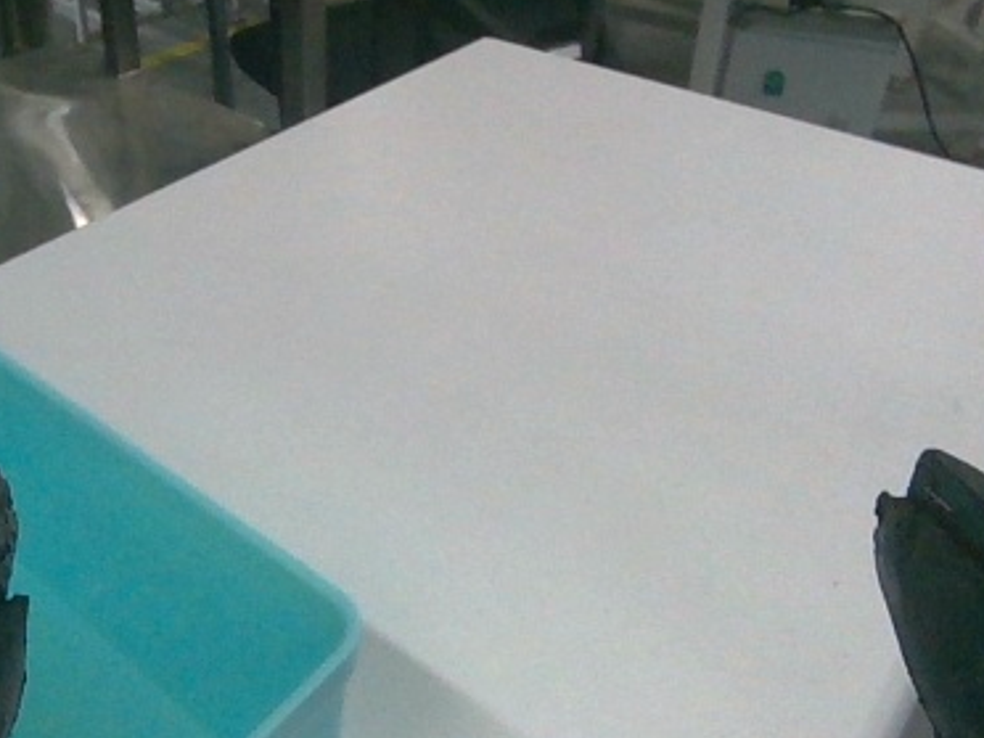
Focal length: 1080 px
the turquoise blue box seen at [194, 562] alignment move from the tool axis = left 59 mm / down 171 mm
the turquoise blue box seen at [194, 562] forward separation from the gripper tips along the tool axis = 147 mm
